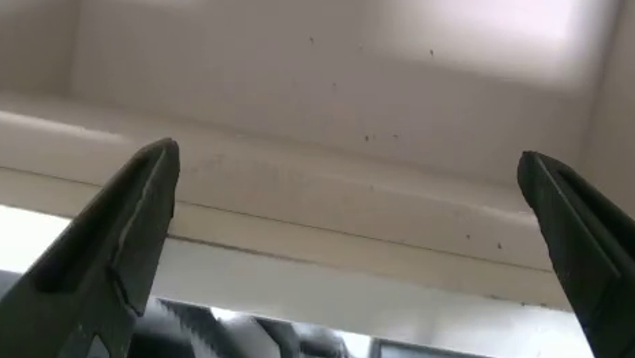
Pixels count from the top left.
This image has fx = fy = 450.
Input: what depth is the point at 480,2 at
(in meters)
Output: around 0.267m
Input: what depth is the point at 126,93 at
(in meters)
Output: around 0.275m
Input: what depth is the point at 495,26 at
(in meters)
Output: around 0.269m
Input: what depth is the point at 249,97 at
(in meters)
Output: around 0.278m
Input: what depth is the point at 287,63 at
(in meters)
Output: around 0.275m
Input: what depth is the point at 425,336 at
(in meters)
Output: around 0.131m
